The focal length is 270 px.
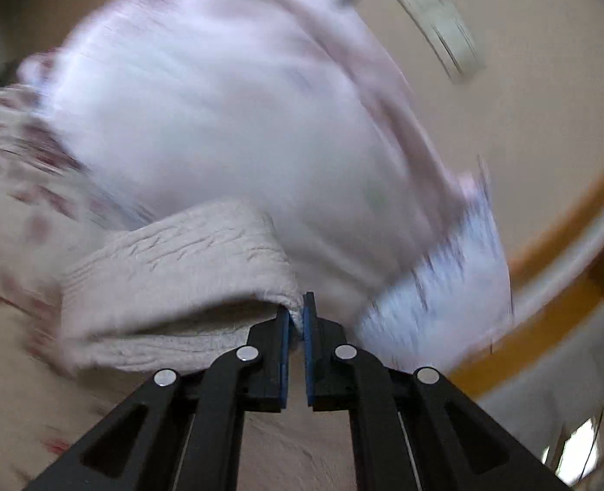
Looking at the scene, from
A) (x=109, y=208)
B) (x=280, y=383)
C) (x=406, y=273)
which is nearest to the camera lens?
(x=280, y=383)

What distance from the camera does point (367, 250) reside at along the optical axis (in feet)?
0.987

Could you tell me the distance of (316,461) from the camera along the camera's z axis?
9.40 inches

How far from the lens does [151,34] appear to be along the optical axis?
0.506 ft

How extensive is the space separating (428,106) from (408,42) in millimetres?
105

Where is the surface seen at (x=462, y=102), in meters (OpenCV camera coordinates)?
(0.262, -0.228, 0.330)

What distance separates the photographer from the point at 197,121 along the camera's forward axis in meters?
0.186

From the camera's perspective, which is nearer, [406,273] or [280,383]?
[280,383]

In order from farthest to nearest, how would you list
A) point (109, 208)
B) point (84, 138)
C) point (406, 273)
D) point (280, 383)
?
point (406, 273) > point (109, 208) > point (84, 138) > point (280, 383)

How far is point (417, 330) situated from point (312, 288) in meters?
0.264

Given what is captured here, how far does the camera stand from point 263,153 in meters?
0.209

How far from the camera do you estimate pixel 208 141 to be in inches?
7.67

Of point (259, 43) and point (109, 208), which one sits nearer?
point (259, 43)

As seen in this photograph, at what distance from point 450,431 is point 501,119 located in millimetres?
516

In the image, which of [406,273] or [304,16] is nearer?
[304,16]

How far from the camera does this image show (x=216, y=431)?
4.9cm

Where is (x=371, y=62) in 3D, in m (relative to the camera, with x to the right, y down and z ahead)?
(0.066, -0.169, 0.199)

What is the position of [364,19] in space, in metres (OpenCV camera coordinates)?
(0.089, -0.308, 0.260)

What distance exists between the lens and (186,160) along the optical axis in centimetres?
19.7

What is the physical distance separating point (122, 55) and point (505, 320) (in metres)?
0.912

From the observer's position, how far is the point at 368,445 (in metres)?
0.046

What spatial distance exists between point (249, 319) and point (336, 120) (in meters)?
0.180

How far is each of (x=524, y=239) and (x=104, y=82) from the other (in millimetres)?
824
